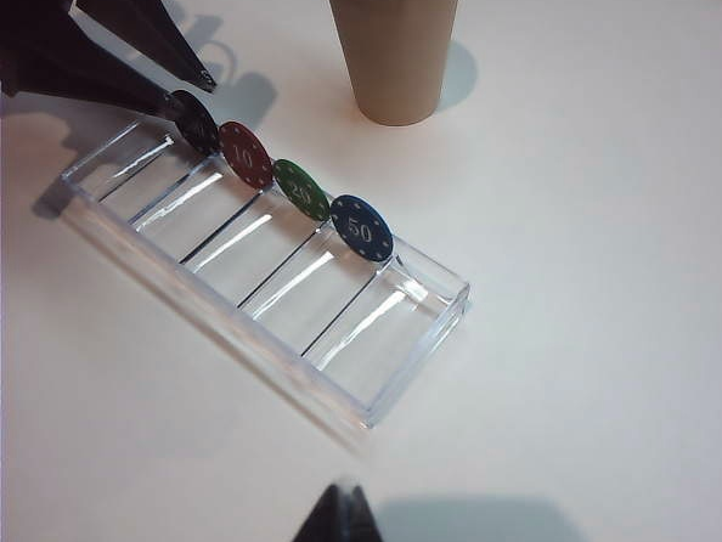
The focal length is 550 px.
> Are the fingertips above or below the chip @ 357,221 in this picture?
below
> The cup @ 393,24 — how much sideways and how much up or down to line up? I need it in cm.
0.3 to the right / 4.4 up
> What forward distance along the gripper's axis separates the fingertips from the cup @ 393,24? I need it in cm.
22.7
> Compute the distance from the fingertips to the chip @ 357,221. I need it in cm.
17.9
